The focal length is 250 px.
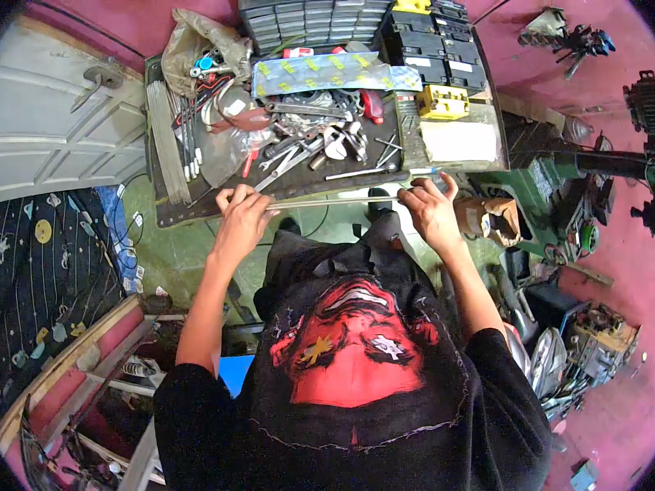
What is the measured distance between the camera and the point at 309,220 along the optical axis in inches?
52.77

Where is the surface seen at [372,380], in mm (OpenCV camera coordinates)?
(44, 130, 215)

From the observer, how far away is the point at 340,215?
1.341 meters

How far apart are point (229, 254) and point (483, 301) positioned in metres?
0.445

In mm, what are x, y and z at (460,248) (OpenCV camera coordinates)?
(233, 5, 399)

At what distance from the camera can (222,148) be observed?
49.2 centimetres

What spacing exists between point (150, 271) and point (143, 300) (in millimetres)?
213

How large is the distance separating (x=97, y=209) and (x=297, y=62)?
5.246 ft

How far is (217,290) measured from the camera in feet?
1.281

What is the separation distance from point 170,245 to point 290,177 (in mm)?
1166

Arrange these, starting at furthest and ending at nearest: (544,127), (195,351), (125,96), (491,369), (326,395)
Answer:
(544,127) → (125,96) → (195,351) → (491,369) → (326,395)

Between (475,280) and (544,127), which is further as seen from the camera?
(544,127)

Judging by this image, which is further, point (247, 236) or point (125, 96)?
point (125, 96)

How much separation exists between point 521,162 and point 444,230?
0.870 metres

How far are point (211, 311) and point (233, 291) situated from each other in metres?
1.080

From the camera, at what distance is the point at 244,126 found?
463 mm

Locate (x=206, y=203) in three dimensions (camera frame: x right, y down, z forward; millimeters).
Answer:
(-292, -102, 554)

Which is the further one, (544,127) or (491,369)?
(544,127)

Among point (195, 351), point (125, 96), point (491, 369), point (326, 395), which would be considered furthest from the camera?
point (125, 96)

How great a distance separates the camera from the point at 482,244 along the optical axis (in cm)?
142.5

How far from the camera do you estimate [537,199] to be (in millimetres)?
867

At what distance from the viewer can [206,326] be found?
0.374 m

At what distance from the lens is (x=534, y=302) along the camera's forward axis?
140.7cm
